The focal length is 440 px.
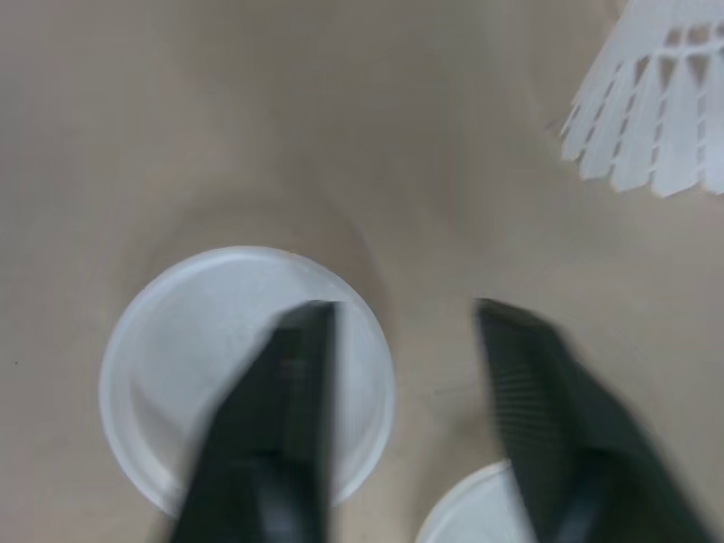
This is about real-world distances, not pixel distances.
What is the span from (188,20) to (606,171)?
0.119 metres

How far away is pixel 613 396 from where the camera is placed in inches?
2.71

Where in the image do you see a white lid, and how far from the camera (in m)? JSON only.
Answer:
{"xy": [181, 362], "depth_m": 0.112}

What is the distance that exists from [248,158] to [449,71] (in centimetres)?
5.9

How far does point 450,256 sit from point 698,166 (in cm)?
7.3

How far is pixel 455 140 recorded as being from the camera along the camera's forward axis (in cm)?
12.1

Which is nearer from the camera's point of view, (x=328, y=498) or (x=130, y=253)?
(x=328, y=498)

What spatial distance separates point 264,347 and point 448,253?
65 millimetres

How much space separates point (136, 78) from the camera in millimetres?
115

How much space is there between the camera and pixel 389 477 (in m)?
0.121

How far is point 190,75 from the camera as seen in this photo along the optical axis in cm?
11.6

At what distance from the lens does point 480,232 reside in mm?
122

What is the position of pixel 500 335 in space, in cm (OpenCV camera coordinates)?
(2.6, 1.2, 8.4)

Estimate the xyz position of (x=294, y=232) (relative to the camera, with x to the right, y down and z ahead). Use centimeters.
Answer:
(-1.8, -1.1, 11.8)

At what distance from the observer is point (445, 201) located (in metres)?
0.121

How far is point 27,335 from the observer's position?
4.49 inches

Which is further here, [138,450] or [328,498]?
[138,450]
